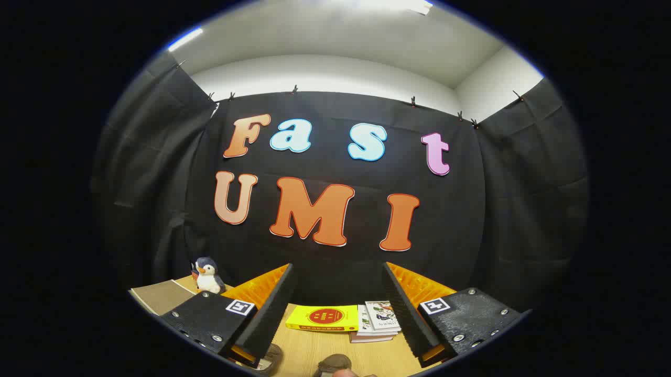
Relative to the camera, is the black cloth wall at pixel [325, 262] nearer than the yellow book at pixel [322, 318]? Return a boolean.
False
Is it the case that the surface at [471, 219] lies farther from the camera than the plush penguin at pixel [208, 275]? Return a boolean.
True
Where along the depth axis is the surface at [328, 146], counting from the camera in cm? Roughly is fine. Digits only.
87
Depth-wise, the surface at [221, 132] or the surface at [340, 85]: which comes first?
surface at [221, 132]
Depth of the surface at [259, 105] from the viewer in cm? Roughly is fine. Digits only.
96
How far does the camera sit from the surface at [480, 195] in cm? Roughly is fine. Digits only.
84
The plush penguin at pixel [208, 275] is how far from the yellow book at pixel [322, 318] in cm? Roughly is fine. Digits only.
53
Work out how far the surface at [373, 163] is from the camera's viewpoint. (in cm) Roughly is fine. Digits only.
86
